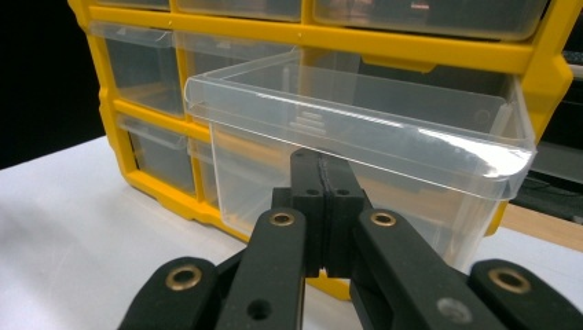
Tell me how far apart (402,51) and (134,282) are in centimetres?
28.5

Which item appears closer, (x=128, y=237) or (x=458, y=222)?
(x=458, y=222)

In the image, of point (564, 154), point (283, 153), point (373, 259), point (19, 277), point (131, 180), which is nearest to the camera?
point (373, 259)

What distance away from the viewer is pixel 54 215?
0.343 metres

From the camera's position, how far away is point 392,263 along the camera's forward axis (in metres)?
0.058

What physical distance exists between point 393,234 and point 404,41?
0.127 m

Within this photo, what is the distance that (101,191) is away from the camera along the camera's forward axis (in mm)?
384

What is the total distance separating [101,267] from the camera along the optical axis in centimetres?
28.2

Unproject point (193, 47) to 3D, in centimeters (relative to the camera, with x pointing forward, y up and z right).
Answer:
(23.3, 9.2, -7.6)

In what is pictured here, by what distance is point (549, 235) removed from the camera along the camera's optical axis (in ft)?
1.197

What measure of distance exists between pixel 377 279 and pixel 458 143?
4.0 centimetres

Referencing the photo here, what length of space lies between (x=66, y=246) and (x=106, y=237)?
0.036 metres

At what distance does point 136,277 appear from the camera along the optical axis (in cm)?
27.5

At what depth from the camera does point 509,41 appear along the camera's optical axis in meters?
0.143

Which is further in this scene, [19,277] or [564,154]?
[564,154]

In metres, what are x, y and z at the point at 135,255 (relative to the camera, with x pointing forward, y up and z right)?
(0.298, -0.091, -0.156)

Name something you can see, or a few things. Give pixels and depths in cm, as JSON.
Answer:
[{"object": "drawer", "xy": [384, 138], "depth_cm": 8.5}]

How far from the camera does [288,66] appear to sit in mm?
196
